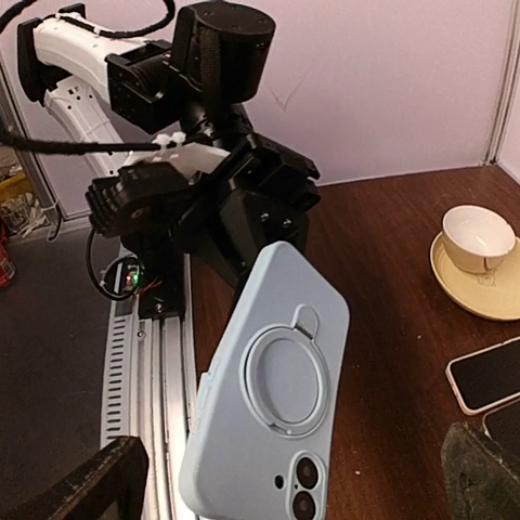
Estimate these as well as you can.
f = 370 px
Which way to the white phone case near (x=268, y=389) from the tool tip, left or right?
Left!
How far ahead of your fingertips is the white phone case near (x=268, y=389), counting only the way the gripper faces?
Roughly 0.065 meters.
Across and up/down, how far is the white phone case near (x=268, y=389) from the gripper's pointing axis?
0.012 meters left, then 0.037 meters down.
